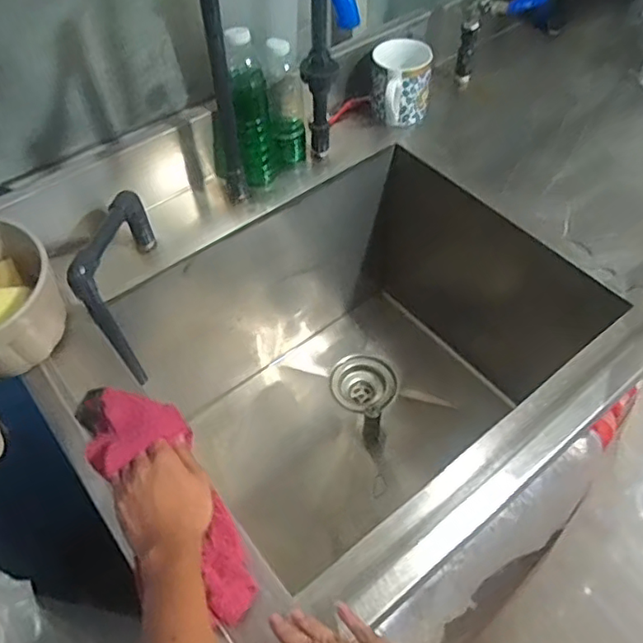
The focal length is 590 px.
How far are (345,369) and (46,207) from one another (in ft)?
1.85

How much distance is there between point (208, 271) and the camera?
1022 millimetres

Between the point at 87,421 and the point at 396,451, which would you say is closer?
the point at 87,421

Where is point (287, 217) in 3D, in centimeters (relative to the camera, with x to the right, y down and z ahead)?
(-5.9, -17.9, 100.9)

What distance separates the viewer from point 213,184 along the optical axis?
34.43 inches

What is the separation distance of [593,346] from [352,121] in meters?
0.52

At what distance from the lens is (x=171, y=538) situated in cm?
49.1

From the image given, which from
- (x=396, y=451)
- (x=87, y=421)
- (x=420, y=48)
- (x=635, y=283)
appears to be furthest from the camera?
(x=396, y=451)

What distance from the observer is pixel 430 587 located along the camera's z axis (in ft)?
2.56

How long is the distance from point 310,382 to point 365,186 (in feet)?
1.16

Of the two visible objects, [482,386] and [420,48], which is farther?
[482,386]

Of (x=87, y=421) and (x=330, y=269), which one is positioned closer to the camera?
(x=87, y=421)

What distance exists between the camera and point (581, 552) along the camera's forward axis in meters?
0.65

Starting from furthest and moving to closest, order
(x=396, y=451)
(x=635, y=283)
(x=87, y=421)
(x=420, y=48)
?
(x=396, y=451)
(x=420, y=48)
(x=635, y=283)
(x=87, y=421)

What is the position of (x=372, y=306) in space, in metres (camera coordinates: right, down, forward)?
(0.098, -0.029, 1.133)

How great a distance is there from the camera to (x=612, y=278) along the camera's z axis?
727mm

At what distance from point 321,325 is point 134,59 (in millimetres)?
542

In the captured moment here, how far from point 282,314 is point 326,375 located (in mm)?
141

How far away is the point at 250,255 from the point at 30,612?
0.64 meters

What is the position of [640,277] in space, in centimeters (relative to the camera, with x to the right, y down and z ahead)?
(40.1, -5.5, 73.8)

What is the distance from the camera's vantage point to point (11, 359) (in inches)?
23.88

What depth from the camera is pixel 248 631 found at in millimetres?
507

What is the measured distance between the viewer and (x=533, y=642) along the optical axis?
0.85m
